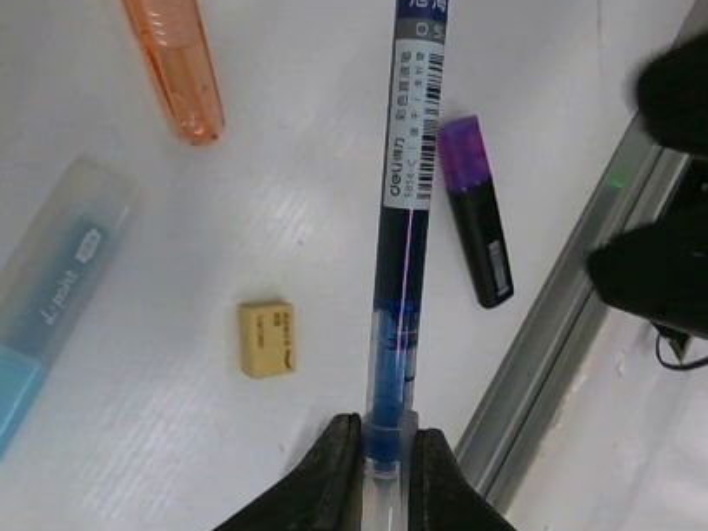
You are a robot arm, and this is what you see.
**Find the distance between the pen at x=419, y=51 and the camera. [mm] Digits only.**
122

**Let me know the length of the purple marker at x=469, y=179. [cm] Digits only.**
10.4

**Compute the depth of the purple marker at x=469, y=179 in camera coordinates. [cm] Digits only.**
35.6

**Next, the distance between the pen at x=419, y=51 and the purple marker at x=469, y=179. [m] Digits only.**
0.239

